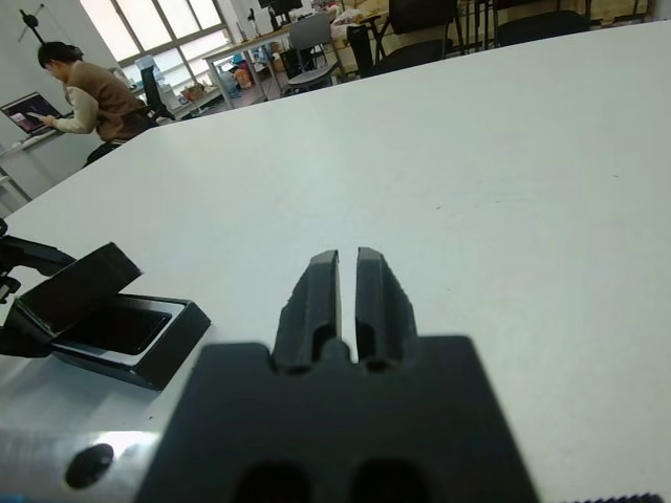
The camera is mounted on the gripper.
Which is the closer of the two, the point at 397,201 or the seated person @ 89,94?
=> In the depth comparison of the point at 397,201 and the seated person @ 89,94, the closer one is the point at 397,201.
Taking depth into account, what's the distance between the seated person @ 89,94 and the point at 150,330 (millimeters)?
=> The actual distance between the seated person @ 89,94 and the point at 150,330 is close to 2749 millimeters.
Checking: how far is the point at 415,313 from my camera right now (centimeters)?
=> Along the camera's viewing axis, the point at 415,313 is 16 centimeters out.
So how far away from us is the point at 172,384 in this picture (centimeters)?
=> Measured from the camera, the point at 172,384 is 17 centimeters away.
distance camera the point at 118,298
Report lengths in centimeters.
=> From the viewpoint of this photo, the point at 118,298 is 22 centimeters away.
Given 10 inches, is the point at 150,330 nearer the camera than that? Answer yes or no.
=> yes
